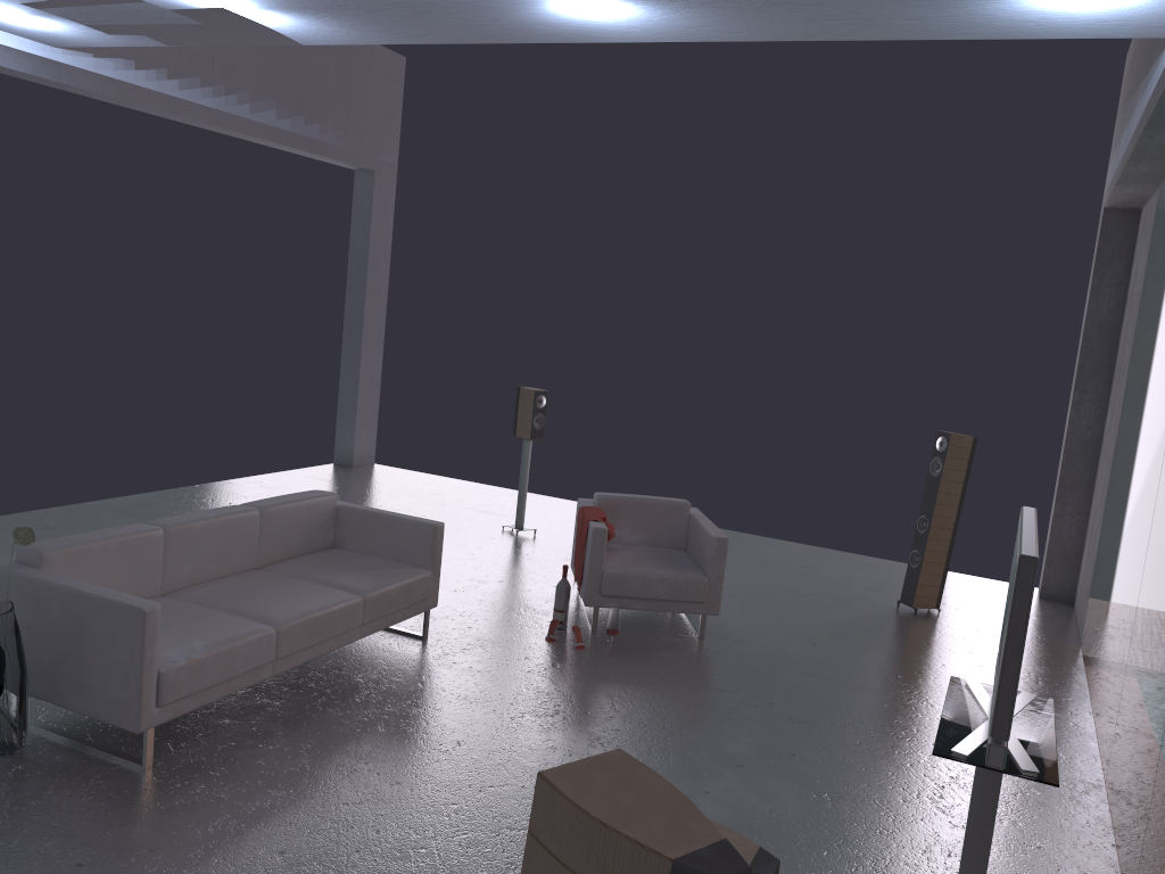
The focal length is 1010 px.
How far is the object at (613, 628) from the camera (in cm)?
660.6
